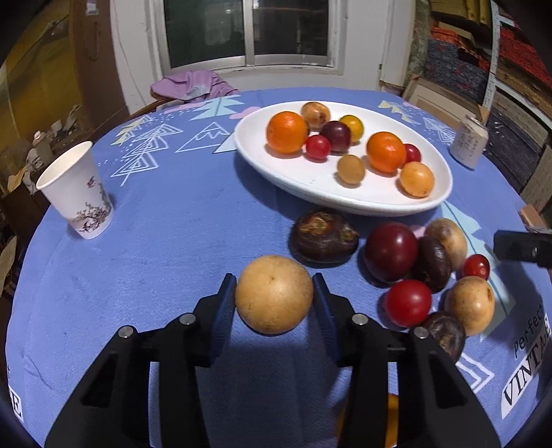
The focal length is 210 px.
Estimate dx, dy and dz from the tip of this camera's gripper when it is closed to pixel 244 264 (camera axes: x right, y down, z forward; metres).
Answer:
(-0.019, -0.009, 0.015)

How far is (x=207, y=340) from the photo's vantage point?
0.068 m

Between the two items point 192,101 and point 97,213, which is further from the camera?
point 192,101

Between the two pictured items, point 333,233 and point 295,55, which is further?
point 295,55

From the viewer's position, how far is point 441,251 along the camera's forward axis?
103 millimetres

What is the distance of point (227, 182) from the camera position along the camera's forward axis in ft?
0.676

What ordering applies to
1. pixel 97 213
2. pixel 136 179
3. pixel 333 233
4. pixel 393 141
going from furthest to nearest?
pixel 136 179 > pixel 393 141 > pixel 97 213 > pixel 333 233

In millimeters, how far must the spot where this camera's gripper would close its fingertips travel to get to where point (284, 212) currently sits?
68

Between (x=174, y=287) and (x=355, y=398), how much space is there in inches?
5.12

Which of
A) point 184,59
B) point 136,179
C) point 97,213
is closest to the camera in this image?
point 97,213

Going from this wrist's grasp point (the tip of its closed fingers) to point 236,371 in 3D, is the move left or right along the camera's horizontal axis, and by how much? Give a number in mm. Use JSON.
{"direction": "left", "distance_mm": 20}

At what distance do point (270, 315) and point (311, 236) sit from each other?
5.9 centimetres

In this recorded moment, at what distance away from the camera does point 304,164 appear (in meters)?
0.214

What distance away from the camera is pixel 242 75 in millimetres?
1011

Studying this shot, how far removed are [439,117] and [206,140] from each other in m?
1.347

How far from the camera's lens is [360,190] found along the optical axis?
0.185m

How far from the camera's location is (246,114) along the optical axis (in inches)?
12.96

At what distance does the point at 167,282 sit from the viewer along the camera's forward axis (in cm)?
13.5

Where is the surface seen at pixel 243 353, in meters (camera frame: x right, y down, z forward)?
(-0.017, 0.072, 0.106)

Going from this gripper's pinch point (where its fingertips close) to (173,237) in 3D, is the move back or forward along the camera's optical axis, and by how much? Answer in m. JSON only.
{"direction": "forward", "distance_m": 0.032}

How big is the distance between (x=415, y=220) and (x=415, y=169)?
0.049 meters

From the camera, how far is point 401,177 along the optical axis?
178 mm

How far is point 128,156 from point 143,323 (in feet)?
0.912

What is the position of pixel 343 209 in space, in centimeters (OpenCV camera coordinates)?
(4.9, -1.3, 14.3)

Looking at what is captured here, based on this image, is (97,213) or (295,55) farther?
(295,55)

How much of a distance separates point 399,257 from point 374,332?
0.063m

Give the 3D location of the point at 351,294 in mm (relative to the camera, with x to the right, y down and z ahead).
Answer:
(52, 44, 129)
